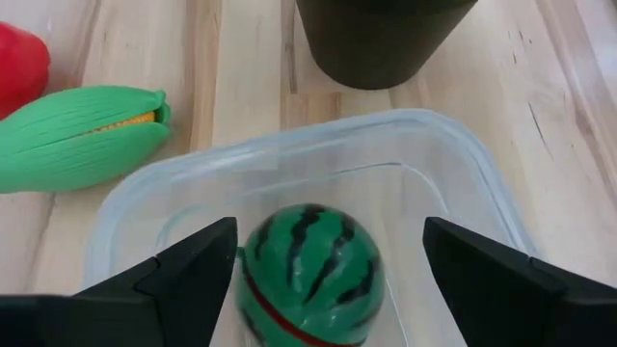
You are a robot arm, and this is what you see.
What's the left-right and up-down distance between where the gripper is pointing and the red toy fruit at (x=24, y=53), in millimetres? -> 177 millimetres left; 59 millimetres up
Depth of the red toy fruit at (x=24, y=53) from the viewer, in millimetres? -> 183 millimetres
